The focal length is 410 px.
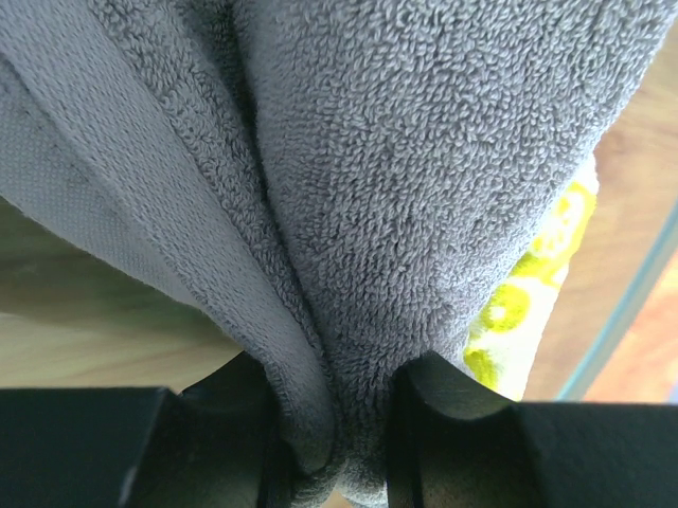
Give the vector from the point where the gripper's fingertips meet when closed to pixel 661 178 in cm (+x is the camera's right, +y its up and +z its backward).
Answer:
(29.7, 9.4, -23.4)

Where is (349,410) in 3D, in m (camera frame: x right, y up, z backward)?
(0.001, -0.037, -0.099)

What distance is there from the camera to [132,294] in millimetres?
139

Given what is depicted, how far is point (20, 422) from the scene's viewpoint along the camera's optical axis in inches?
1.24

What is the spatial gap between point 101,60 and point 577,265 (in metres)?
0.370

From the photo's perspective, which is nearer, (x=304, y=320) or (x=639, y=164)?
(x=304, y=320)

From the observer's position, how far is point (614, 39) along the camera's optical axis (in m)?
0.078

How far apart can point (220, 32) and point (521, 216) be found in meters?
0.077

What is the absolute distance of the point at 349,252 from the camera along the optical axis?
0.281 feet

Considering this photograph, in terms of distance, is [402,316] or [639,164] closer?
[402,316]

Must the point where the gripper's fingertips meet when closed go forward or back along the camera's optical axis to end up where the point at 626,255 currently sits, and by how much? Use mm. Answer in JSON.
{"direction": "forward", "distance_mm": 260}

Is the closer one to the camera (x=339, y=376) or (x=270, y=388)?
(x=270, y=388)

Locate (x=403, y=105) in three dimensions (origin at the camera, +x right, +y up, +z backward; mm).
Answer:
(10, 28, -75)

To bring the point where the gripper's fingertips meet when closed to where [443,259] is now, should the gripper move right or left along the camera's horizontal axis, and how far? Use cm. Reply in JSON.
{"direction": "right", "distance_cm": 2.2}

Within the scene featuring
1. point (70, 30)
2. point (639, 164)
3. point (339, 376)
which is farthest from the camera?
point (639, 164)

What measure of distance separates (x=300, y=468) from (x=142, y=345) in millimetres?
78

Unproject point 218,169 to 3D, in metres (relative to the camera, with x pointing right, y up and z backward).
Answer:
(-0.027, 0.018, -0.086)

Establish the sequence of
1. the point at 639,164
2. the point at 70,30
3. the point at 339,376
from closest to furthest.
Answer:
the point at 70,30, the point at 339,376, the point at 639,164

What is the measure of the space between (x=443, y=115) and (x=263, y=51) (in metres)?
0.037

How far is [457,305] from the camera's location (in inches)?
3.77

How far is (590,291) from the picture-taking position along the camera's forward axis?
1.283 ft

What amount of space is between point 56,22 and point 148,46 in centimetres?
1.5

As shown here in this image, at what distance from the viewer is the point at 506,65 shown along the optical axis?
7.6 centimetres

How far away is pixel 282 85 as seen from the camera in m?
0.078

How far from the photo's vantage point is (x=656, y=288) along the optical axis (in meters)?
0.514

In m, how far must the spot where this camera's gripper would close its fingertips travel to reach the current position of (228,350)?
0.059
